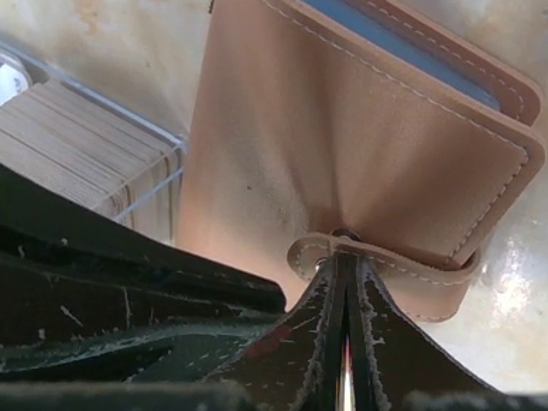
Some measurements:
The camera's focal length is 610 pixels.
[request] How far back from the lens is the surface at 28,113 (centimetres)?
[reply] Looks like 19.4 cm.
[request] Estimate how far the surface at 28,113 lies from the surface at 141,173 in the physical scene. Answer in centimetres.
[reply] It's about 4.0 cm.
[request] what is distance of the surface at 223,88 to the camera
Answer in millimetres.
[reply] It's 142 mm away.
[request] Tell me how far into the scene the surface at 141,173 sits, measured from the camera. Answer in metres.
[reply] About 0.185 m.
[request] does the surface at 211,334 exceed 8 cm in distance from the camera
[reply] yes
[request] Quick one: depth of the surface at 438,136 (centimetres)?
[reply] It's 11.7 cm away.
